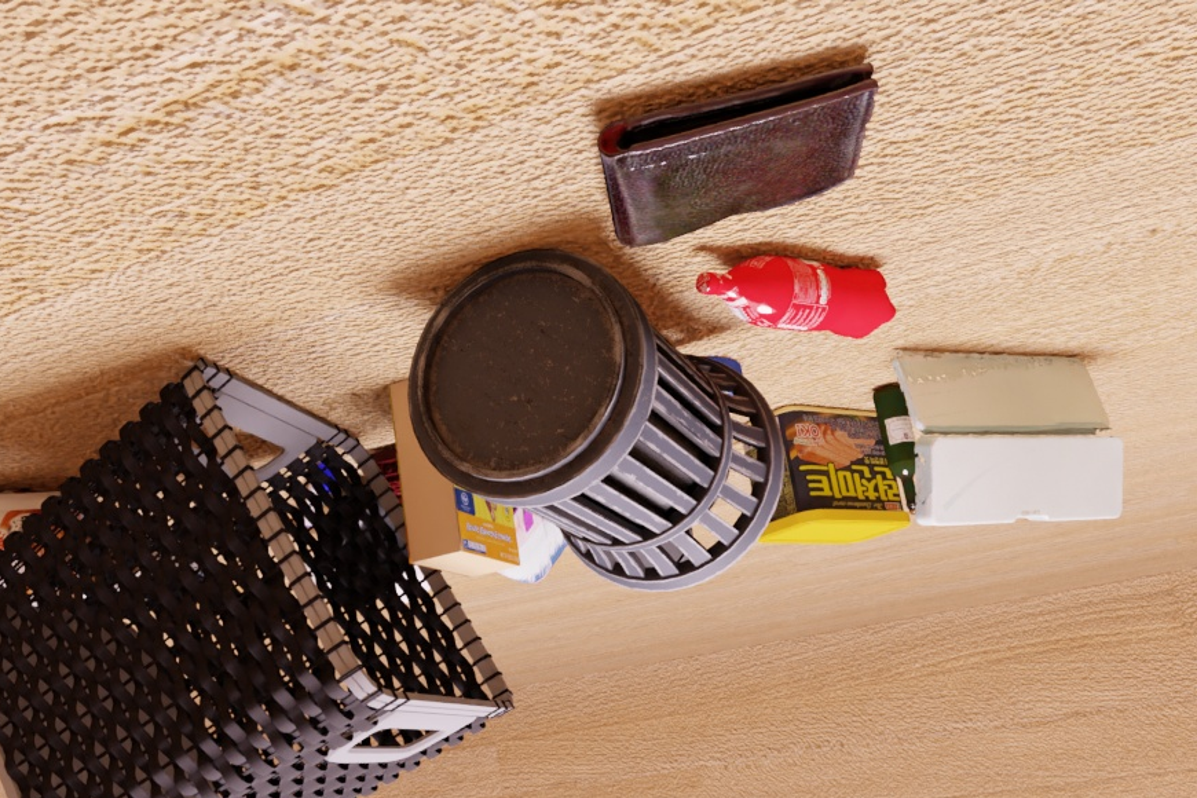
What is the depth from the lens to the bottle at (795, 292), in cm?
74.1
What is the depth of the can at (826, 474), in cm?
107.4
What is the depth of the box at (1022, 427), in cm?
94.7
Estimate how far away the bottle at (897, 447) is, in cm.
100.7
